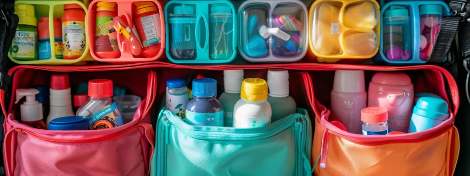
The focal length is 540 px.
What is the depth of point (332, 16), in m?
0.96
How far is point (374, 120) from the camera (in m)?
0.90
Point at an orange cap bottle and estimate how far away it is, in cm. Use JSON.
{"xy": [73, 31], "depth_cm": 96.0}
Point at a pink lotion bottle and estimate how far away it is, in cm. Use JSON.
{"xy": [349, 98], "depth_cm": 98.5}
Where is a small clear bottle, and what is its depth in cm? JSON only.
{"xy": [231, 94], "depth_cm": 99.1}
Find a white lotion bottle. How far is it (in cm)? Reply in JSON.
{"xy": [252, 105], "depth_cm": 91.9}
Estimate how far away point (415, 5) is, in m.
0.96
